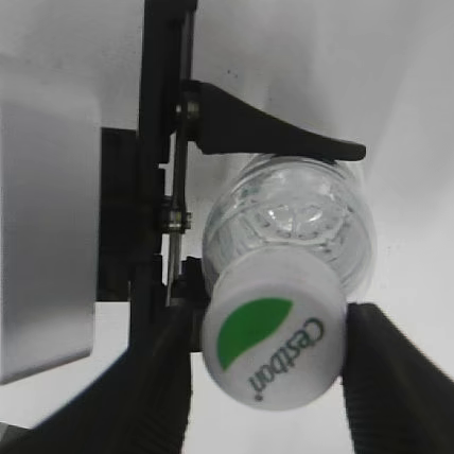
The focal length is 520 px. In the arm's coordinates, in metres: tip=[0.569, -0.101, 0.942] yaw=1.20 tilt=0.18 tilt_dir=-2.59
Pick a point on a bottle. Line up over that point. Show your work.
Bottle: pixel (286, 302)
Going straight down, the gripper lands at: (269, 344)
Error right in the image ≈ 0.005 m
Error up in the image ≈ 0.016 m
Image right, in the arm's axes = (cos(yaw), sin(yaw)) = (cos(1.20), sin(1.20)) = (0.362, 0.932)
Image up, in the arm's axes = (-sin(yaw), cos(yaw)) = (-0.932, 0.362)
Move = error right × image right + error up × image up = 0.005 × (0.362, 0.932) + 0.016 × (-0.932, 0.362) = (-0.013, 0.010) m
Target = tip + move = (0.569, -0.101) + (-0.013, 0.010) = (0.556, -0.091) m
Length of the move = √((-0.013)² + 0.010²) = 0.016 m
Lined up before the move (within 0.02 m)? 0.016 < 0.02, so yes
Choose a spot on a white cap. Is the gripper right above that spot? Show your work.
White cap: pixel (273, 334)
Going straight down, the gripper lands at: (269, 344)
Error right in the image ≈ 0.002 m
Error up in the image ≈ 0.008 m
Image right, in the arm's axes = (cos(yaw), sin(yaw)) = (cos(1.20), sin(1.20)) = (0.362, 0.932)
Image up, in the arm's axes = (-sin(yaw), cos(yaw)) = (-0.932, 0.362)
Move = error right × image right + error up × image up = 0.002 × (0.362, 0.932) + 0.008 × (-0.932, 0.362) = (-0.007, 0.005) m
Target = tip + move = (0.569, -0.101) + (-0.007, 0.005) = (0.562, -0.096) m
Length of the move = √((-0.007)² + 0.005²) = 0.009 m
Lined up (within 0.02 m)? 0.009 < 0.02, so yes
